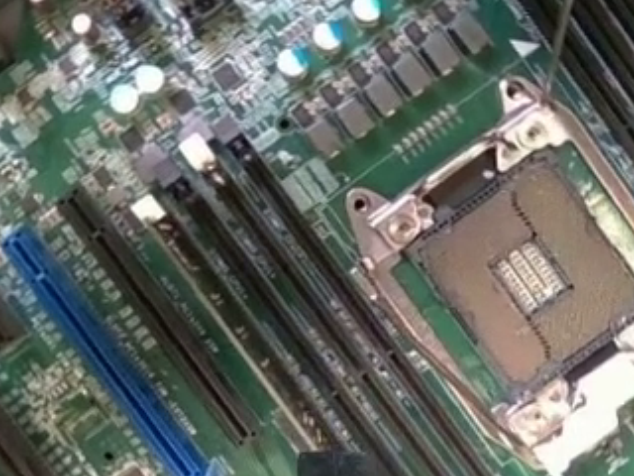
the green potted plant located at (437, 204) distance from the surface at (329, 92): not in view
